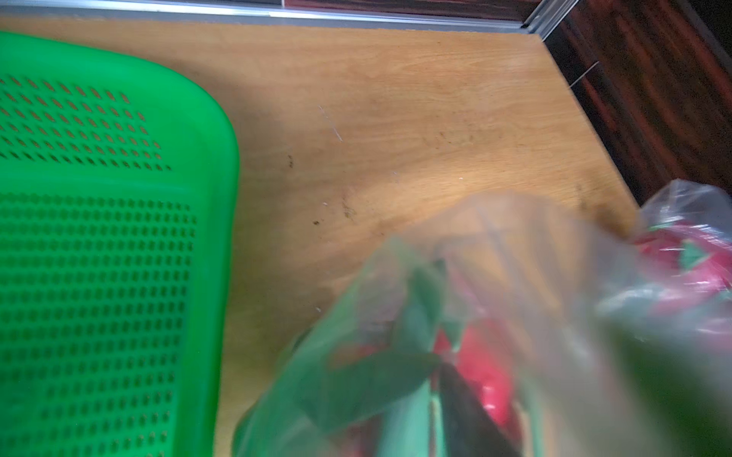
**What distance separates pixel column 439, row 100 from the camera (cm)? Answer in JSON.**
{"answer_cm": 36.5}

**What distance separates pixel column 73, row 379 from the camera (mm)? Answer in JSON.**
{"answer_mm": 173}

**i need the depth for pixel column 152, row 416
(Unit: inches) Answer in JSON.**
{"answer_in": 7.1}

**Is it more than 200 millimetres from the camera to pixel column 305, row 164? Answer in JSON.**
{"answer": true}

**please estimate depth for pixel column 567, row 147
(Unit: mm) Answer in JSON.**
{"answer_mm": 423}

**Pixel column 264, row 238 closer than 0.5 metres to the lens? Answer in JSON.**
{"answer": true}

